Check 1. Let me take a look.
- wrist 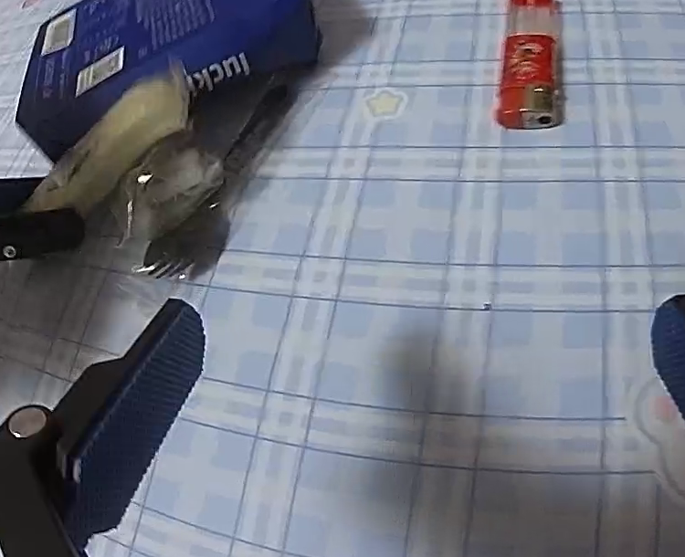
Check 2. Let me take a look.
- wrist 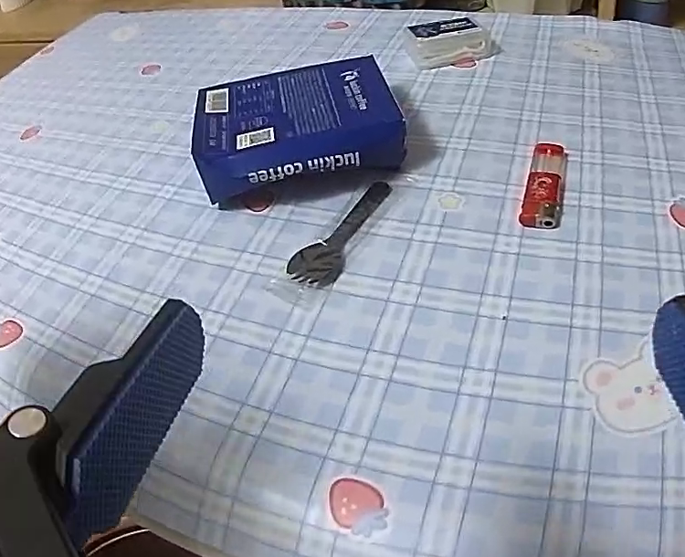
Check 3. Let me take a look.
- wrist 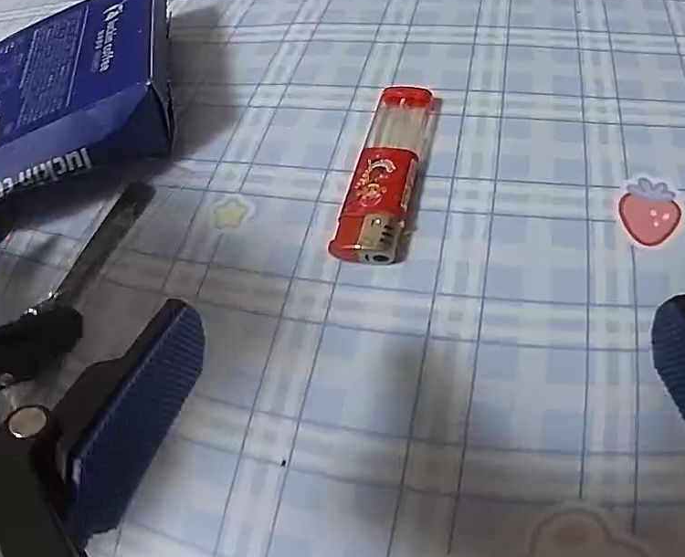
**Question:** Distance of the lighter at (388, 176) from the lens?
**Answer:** About 0.204 metres from the camera.

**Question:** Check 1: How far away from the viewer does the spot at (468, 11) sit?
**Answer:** Somewhere near 0.244 metres.

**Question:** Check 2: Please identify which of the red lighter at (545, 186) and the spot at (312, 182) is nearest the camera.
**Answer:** I'd say the red lighter at (545, 186).

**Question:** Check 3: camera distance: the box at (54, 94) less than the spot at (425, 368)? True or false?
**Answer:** False.

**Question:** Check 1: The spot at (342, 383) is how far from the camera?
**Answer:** It's about 0.175 metres away.

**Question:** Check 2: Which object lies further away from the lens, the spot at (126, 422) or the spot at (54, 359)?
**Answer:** The spot at (54, 359) lies farther out.

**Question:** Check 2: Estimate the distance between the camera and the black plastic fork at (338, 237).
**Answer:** Its depth is about 0.358 metres.

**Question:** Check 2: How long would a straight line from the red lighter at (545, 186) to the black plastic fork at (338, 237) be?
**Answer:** About 0.140 metres apart.

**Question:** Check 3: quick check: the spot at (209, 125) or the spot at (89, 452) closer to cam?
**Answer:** That would be the spot at (89, 452).

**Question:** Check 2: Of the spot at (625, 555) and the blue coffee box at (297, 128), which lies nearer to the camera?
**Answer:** The spot at (625, 555) is nearer.

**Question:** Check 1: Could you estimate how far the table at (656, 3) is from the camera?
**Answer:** Roughly 0.214 metres.

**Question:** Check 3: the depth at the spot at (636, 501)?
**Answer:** The spot at (636, 501) sits about 0.138 metres away.

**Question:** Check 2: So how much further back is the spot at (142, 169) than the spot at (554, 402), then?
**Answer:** Approximately 0.191 metres.

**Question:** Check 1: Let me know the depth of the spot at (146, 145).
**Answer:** About 0.203 metres.

